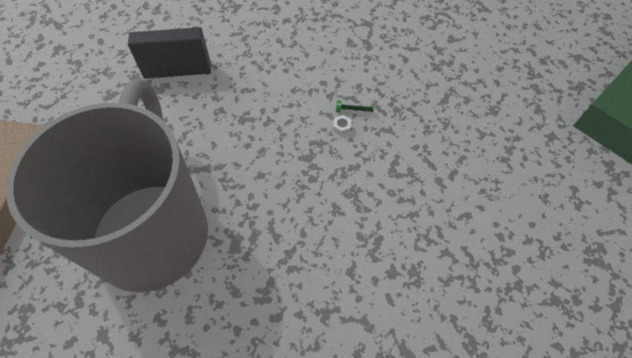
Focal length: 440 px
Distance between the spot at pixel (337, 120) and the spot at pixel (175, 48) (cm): 13.3
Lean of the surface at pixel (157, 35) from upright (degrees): 90
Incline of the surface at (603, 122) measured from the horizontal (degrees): 90
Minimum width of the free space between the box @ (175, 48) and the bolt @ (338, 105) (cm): 10.6
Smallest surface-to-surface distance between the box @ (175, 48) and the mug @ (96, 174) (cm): 5.7
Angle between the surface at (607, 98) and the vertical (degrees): 90
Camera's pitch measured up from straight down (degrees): 29
